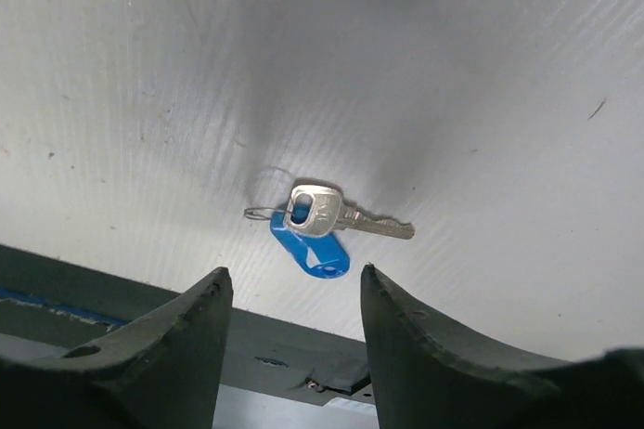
[request] is the blue-tagged key near column 331, row 266 on the left of the claw? Reply YES or NO.
[reply] NO
[request] so is the bare silver key near column 331, row 215 more than 10 mm from the fingertips in a straight line or what? Reply YES or NO.
[reply] YES
